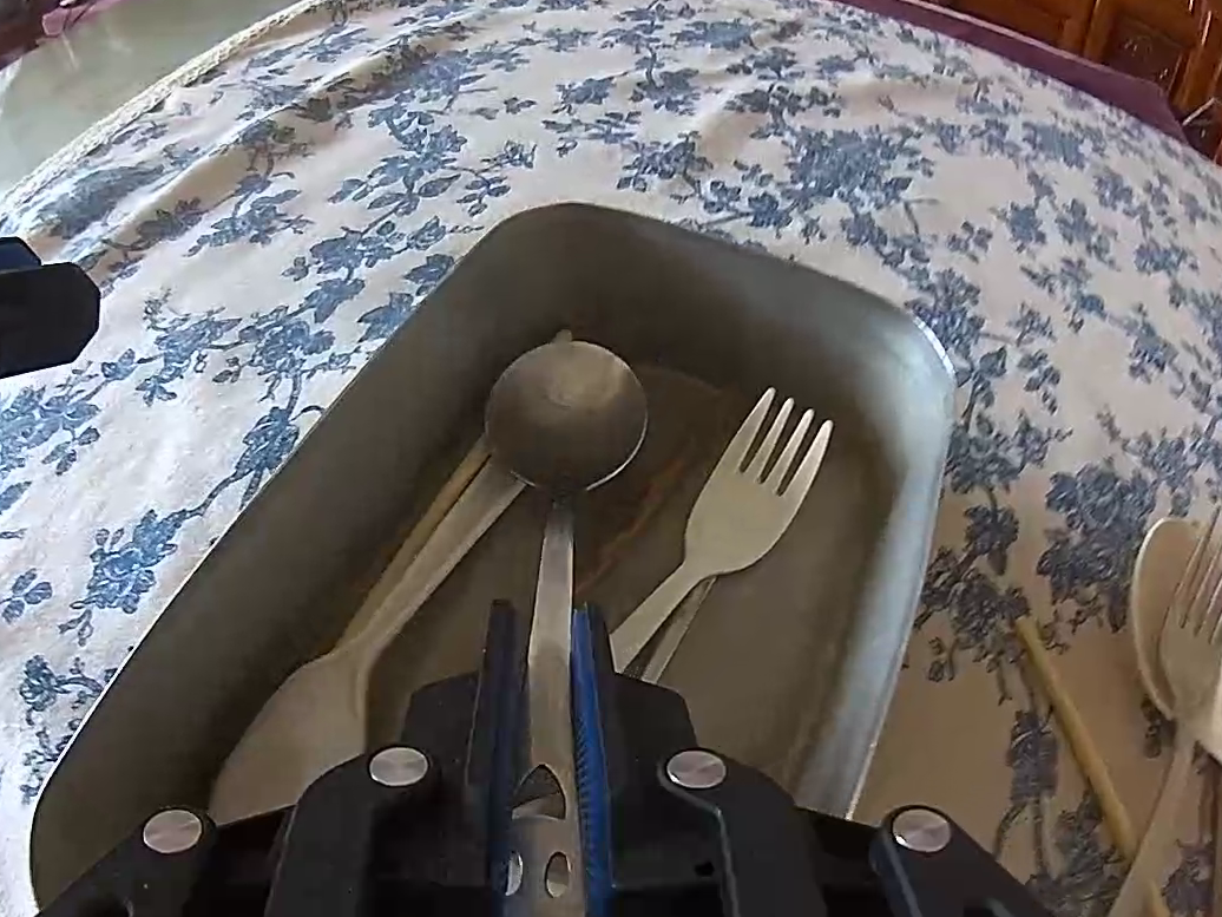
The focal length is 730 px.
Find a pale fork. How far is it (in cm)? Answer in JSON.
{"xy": [744, 497], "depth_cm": 18.2}
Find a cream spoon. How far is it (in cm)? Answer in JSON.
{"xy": [1155, 587], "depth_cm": 14.4}
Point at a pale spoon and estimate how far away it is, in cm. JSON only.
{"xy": [326, 703], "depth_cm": 14.4}
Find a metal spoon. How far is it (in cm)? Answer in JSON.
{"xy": [564, 479], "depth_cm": 17.7}
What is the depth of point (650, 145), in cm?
30.6
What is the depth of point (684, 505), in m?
0.19
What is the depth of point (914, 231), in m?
0.27
